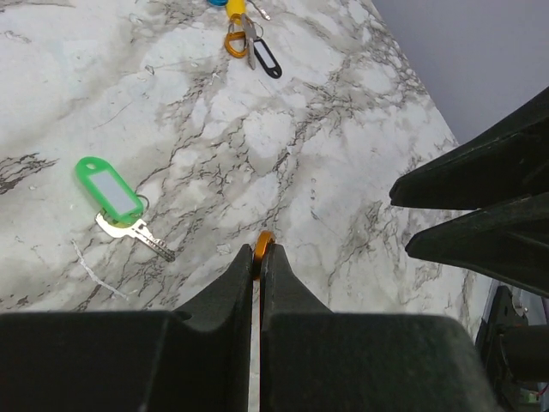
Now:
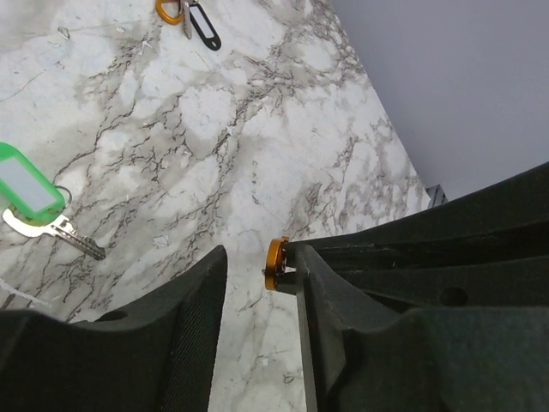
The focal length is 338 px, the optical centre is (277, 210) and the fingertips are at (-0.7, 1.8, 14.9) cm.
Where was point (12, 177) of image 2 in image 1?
[104, 186]
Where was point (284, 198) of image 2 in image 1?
[343, 215]
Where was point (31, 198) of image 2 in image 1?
[117, 204]
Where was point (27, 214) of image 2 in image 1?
[114, 216]
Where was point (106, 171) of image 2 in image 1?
[178, 183]
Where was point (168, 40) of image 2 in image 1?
[234, 72]
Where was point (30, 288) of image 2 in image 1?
[112, 281]
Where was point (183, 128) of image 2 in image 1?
[246, 147]
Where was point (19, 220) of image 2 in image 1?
[107, 222]
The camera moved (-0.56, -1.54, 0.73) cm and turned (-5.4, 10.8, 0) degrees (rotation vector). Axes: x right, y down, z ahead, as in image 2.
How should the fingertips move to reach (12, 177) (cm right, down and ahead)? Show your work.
In image 1: (104, 186)
Lens distortion: small
Without the rotation = (104, 186) rotated by (5.4, -10.8, 0) degrees = (11, 148)
Parallax in y = 148 - 177 = -29 px
Pixels from centre = 148 - 210 = -62 px
Depth = (focal length · move down - pixels from centre · move ahead) / parallax = (338 · (-1.54) - (-62) · 0.73) / (-29) = (-520.52 - (-45.26)) / (-29) = -475.26 / (-29) = 16.4 cm
Right of the camera ≈ -13.1 cm
Down from the camera ≈ -1.6 cm
From the fingertips = (right, down, depth) - fingertips = (-13.1, -1.6, 16.4) - (-0.7, 1.8, 14.9) = (-12.4, -3.4, 1.5) cm
Is that point where the fingertips would close? no
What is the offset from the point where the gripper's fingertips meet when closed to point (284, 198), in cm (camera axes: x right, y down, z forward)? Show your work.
In image 1: (343, 215)
Lens distortion: small
Without the rotation = (343, 215) rotated by (5.4, -10.8, 0) degrees = (279, 183)
Parallax in y = 183 - 198 = -15 px
Pixels from centre = 183 - 210 = -27 px
Depth = (focal length · move down - pixels from centre · move ahead) / parallax = (338 · (-1.54) - (-27) · 0.73) / (-15) = (-520.52 - (-19.71)) / (-15) = -500.81 / (-15) = 33.4 cm
Right of the camera = (x - centre x) · depth / focal length = (284 - 277) · 33.4 / 338 = 0.7 cm
Down from the camera = (y - centre y) · depth / focal length = (198 - 210) · 33.4 / 338 = -1.2 cm
From the fingertips = (right, down, depth) - fingertips = (0.7, -1.2, 33.4) - (-0.7, 1.8, 14.9) = (1.4, -3.0, 18.5) cm
Is that point where the fingertips would close? no
